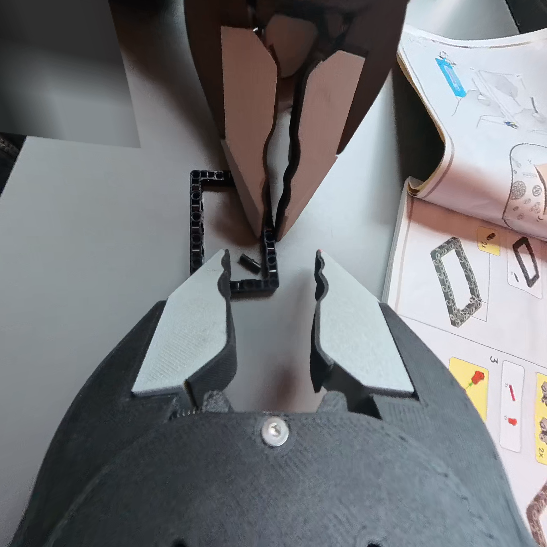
> Guess how far the spot at pixel x=415, y=251 is from the lens. I need it in millimetres.
176
> For this image, is the spot at pixel x=462, y=157 less than 98 millimetres away from the camera?
no
> Find the depth of the spot at pixel x=143, y=92. I need it in millimetres.
180
